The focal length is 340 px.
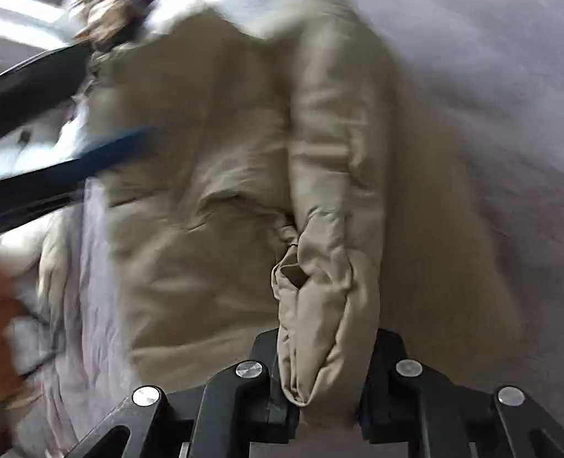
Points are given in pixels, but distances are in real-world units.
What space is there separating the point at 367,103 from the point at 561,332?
13.5 centimetres

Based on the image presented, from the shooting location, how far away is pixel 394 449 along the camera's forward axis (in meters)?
0.159

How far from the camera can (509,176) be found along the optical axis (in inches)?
5.83

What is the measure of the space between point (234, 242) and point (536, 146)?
0.524 feet

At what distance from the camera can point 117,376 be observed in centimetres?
58.0

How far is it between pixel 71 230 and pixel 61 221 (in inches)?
2.05

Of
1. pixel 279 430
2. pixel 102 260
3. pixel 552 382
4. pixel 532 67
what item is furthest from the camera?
pixel 102 260

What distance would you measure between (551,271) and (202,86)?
186mm

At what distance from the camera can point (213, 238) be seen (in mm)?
133

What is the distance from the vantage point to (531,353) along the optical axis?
0.120m

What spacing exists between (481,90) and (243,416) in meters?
0.209

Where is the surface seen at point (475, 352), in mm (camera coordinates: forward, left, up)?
(131, -87, -58)

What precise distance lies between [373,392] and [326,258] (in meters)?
0.035

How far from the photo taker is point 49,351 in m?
0.823

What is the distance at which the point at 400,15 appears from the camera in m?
0.206

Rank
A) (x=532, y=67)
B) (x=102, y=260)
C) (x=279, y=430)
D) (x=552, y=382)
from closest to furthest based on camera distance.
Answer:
(x=279, y=430)
(x=552, y=382)
(x=532, y=67)
(x=102, y=260)

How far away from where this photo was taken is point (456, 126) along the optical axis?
17.9 cm

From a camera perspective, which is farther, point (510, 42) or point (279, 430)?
point (510, 42)

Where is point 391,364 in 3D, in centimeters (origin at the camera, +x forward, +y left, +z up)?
(7.7, -2.6, -3.4)

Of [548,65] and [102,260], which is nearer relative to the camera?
[548,65]

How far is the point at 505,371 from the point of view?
0.125 m

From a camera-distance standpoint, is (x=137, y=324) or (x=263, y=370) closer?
(x=263, y=370)

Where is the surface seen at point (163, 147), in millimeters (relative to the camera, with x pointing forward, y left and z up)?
(151, 57, 38)
